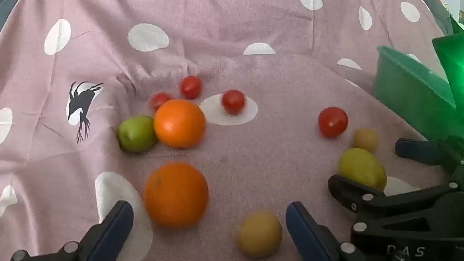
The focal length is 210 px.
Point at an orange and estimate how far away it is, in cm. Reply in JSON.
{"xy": [176, 193], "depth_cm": 11.5}
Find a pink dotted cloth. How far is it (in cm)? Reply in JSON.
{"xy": [282, 18], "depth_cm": 31.4}
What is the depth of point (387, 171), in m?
0.135
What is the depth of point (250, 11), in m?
0.301
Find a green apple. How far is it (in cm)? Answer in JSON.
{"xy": [136, 135], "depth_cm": 16.8}
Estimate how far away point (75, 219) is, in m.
0.130
